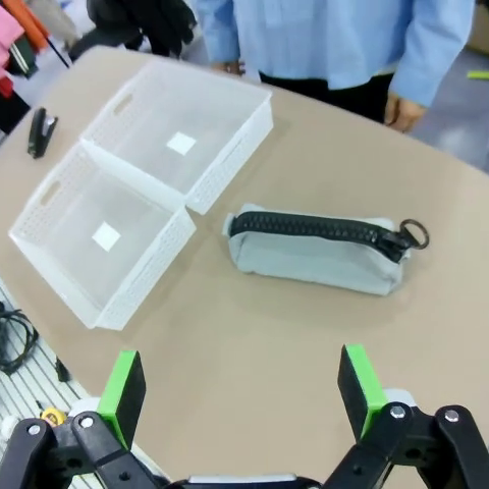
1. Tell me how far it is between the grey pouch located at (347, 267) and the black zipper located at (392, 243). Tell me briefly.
About 0.089 m, straight-line.
